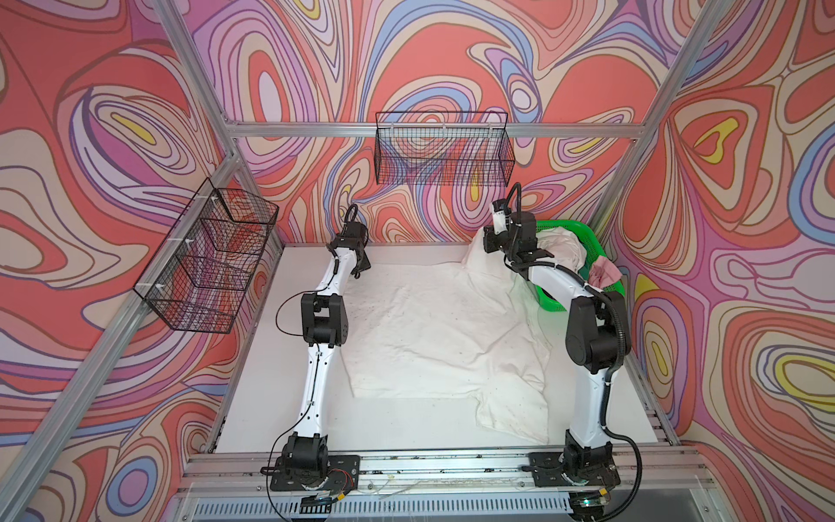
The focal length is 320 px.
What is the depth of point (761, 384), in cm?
62.2
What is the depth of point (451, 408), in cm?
85.4
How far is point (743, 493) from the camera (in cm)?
66.8
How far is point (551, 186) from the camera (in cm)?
110.0
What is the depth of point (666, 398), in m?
0.88
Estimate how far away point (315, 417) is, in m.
0.68
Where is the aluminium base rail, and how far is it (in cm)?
(660, 489), 76.7 cm
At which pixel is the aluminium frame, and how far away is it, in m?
(587, 477), 0.688 m
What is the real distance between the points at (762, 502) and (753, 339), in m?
0.32
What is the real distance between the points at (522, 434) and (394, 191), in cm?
83.7
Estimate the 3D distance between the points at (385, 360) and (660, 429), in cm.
75.3
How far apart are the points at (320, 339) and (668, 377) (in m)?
0.92
